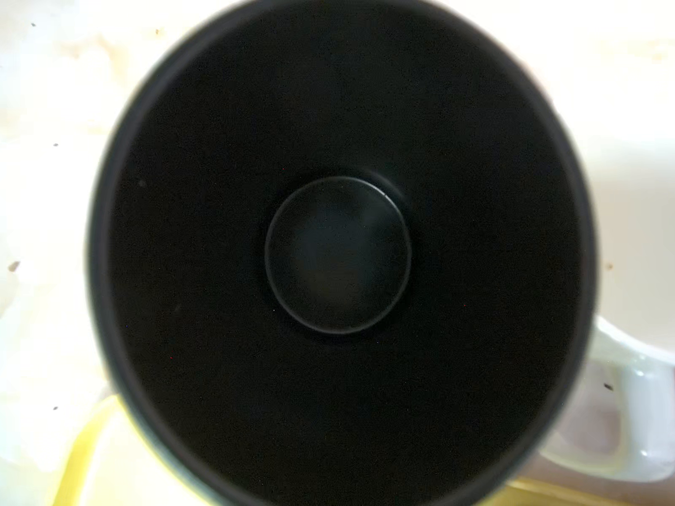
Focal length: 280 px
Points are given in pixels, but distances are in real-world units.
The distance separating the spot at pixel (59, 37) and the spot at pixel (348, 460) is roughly 28.9 cm.
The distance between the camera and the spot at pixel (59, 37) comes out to 19.0 cm.
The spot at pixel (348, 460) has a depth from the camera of 6.5 cm.
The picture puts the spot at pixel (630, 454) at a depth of 8.2 cm.
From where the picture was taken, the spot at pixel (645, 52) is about 17.7 cm away.
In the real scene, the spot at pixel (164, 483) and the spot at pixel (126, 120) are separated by 17.1 cm, point to point.
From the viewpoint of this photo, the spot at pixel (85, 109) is 18.1 cm away.
